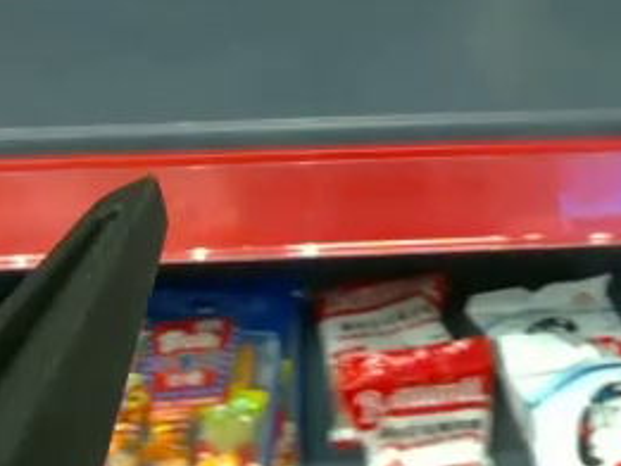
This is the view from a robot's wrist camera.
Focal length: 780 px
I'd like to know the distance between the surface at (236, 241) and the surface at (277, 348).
About 39.8 cm apart.

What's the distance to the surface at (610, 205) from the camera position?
I'd say 26.8 cm.

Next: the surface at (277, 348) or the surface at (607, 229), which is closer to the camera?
I'd say the surface at (607, 229).

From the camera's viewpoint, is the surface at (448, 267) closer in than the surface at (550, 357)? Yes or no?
no

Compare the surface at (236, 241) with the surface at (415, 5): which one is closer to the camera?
The nearer one is the surface at (236, 241).

